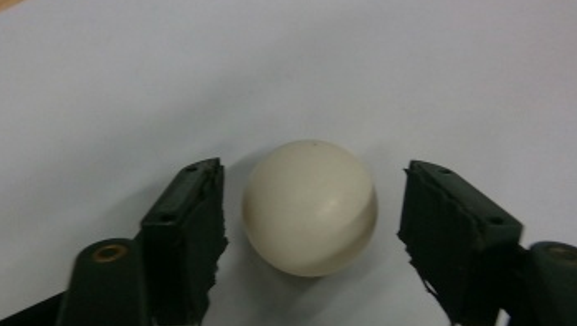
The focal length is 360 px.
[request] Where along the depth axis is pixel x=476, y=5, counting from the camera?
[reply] Depth: 162 millimeters.
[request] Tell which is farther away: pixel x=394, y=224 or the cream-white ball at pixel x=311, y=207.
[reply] Pixel x=394, y=224, it's more distant.
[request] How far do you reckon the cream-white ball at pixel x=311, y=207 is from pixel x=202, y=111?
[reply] Approximately 66 millimeters.
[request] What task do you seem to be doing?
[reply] I seem to be lining up my gripper to grasp a ball.
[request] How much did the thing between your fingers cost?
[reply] I can't tell its price from the photo.
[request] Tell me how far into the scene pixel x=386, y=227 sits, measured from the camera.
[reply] Around 127 millimeters.
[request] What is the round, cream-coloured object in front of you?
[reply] A smooth ball
